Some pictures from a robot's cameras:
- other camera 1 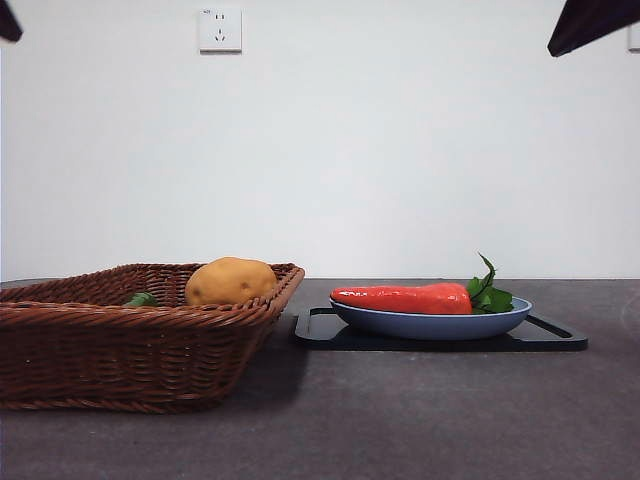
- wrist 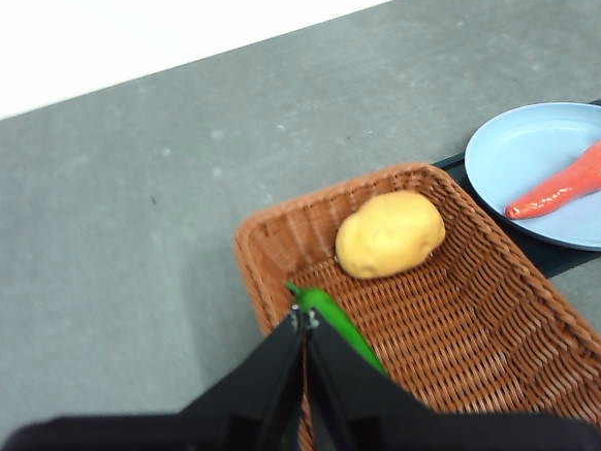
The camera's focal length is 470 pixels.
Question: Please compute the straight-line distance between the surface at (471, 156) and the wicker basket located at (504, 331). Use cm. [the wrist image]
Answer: ~20.1 centimetres

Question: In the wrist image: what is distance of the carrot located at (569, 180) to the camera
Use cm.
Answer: ~43.3 centimetres

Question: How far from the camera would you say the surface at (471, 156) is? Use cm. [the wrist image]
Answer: ~47.9 centimetres

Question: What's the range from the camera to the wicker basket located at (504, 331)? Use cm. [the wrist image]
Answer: ~34.6 centimetres

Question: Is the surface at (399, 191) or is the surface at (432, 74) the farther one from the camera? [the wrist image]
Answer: the surface at (432, 74)

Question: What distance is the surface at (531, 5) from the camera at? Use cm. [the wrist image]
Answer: ~71.8 centimetres

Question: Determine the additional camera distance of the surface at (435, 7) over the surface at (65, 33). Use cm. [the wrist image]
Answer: ~12.0 centimetres

